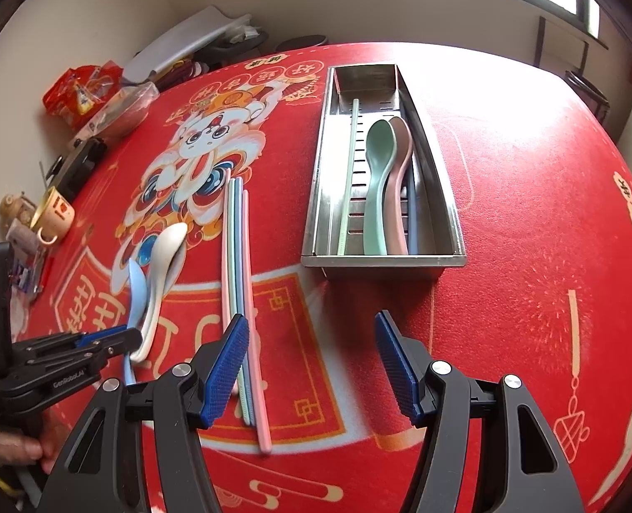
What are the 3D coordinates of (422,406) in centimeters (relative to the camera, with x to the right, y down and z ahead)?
(3.2, 4.5, 6.3)

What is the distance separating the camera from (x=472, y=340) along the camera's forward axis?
141mm

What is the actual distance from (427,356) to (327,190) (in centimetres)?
14.1

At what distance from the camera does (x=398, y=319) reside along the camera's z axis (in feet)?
0.525

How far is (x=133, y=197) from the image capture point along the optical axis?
300 millimetres

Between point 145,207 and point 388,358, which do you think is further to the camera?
point 145,207

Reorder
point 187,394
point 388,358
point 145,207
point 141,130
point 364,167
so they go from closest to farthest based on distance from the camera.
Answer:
point 187,394 < point 388,358 < point 364,167 < point 145,207 < point 141,130

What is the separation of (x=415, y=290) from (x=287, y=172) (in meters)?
0.161

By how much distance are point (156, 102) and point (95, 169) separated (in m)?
0.249

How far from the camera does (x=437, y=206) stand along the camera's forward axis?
16.4 centimetres

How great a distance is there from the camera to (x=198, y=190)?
0.263m

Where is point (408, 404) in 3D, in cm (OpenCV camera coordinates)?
(3.0, 4.8, 6.9)

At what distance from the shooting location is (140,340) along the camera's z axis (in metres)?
0.176

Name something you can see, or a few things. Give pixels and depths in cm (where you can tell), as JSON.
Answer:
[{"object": "green spoon", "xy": [375, 180], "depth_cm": 19.4}, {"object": "pink spoon", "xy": [394, 197], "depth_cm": 17.7}, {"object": "steel tray", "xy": [380, 260], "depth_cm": 13.8}, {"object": "blue spoon", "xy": [135, 284], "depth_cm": 19.4}, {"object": "mug", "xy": [54, 216]}, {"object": "green chopstick", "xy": [349, 177], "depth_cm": 21.9}]

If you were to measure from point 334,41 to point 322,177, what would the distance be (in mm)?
1182

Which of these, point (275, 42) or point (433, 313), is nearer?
point (433, 313)

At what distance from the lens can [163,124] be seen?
1.308ft

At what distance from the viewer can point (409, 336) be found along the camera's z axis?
0.154 metres
